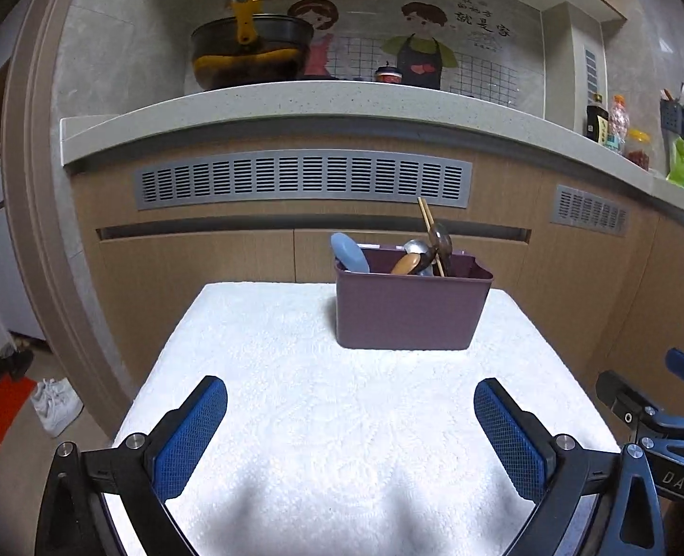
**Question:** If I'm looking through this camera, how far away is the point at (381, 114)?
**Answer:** Approx. 37.1 centimeters.

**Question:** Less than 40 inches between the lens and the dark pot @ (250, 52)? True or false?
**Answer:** True.

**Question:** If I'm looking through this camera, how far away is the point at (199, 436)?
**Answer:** Approx. 8.2 centimeters.

